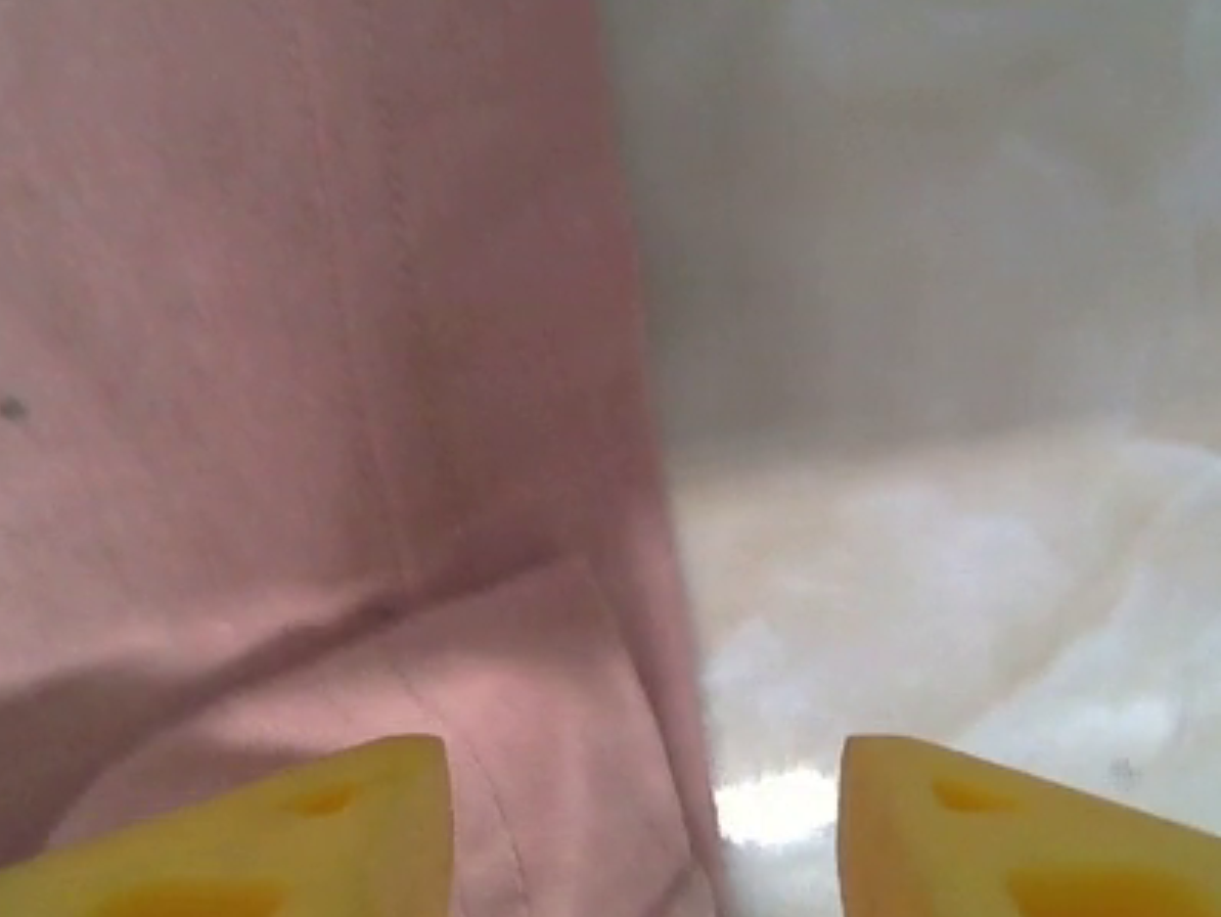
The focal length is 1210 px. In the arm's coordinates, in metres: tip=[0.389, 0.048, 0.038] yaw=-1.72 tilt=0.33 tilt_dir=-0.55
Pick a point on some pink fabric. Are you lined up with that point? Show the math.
Pink fabric: at (151, 357)
Going straight down, the gripper lands at: (605, 648)
Offset right in the image: about -0.041 m
Offset up in the image: about 0.031 m
Image right, in the arm's axes = (cos(yaw), sin(yaw)) = (cos(-1.72), sin(-1.72)) = (-0.149, -0.989)
Image up, in the arm's axes = (-sin(yaw), cos(yaw)) = (0.989, -0.149)
Move = offset right * image right + offset up * image up = -0.041 * (-0.149, -0.989) + 0.031 * (0.989, -0.149) = (0.037, 0.036) m
New position = tip + move = (0.389, 0.048) + (0.037, 0.036) = (0.426, 0.084) m
Distance to move = sqrt(0.037^2 + 0.036^2) = 0.052 m
Lined up (within 0.02 m)? 0.052 >= 0.02, so no
